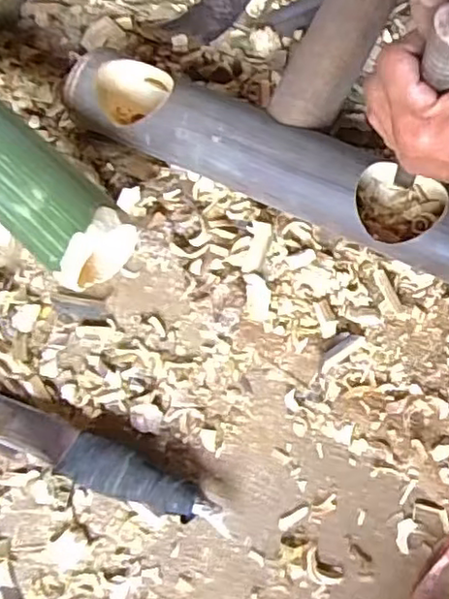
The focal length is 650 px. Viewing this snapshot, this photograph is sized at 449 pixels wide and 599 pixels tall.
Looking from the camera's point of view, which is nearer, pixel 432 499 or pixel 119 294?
pixel 432 499

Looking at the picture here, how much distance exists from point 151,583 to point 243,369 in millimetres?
163

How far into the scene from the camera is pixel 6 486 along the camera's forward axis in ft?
1.737

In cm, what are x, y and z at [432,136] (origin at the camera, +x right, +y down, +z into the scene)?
(11.2, -8.8, 33.1)

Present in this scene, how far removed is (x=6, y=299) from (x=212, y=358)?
0.594 feet

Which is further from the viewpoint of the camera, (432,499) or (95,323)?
(95,323)

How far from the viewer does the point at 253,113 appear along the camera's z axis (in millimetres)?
512

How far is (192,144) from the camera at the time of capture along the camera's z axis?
519 millimetres

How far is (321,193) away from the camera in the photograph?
491mm

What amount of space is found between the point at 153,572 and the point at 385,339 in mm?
241

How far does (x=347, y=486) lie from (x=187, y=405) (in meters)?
0.137

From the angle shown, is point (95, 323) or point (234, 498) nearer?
point (234, 498)

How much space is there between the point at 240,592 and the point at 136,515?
9.3 cm

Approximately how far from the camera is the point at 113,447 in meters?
0.508

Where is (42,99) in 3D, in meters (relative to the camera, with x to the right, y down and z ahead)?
(-0.166, -0.187, 0.608)

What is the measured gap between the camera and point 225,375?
0.530 meters

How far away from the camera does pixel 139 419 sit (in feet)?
1.730

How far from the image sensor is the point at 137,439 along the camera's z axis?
1.722ft

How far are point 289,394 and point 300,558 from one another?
116 millimetres

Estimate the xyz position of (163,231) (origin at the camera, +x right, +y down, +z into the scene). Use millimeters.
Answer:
(-50, -60, 558)

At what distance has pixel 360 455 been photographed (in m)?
0.493
